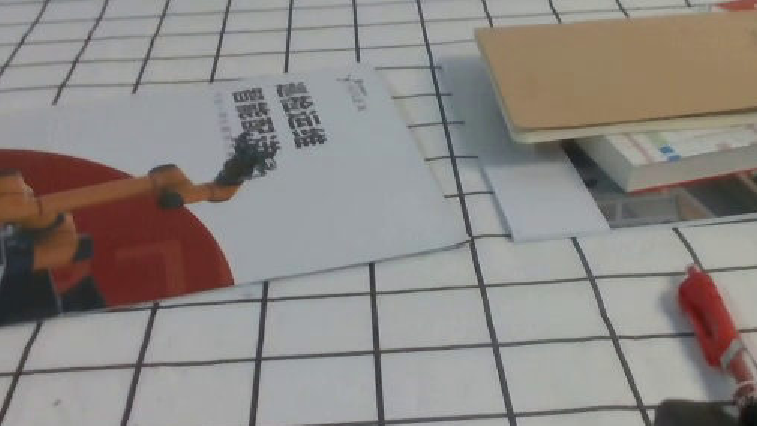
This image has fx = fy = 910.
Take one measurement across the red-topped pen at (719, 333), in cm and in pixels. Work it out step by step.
Real size ≈ 1.4 cm
Edges: (700, 343), (735, 326)
Size in pixels = √((735 - 700)² + (343 - 326)²) = 39 px
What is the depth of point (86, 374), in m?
0.358
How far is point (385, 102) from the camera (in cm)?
53.9
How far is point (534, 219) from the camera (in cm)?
43.1
